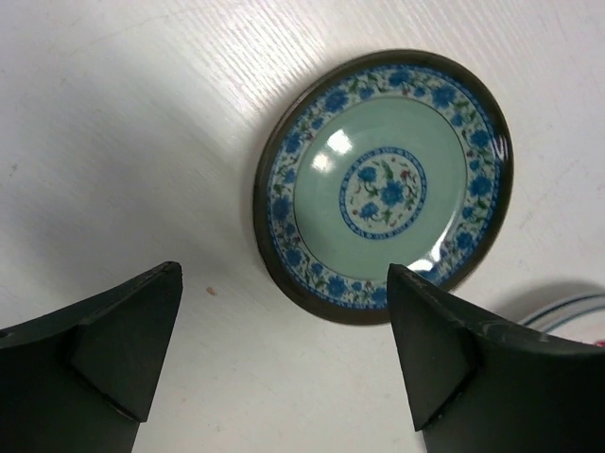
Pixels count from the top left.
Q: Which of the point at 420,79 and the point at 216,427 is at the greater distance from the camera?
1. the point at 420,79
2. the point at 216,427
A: 2
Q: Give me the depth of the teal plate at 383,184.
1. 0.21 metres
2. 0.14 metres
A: 1
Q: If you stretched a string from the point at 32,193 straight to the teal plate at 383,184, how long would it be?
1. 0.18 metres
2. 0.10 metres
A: 1
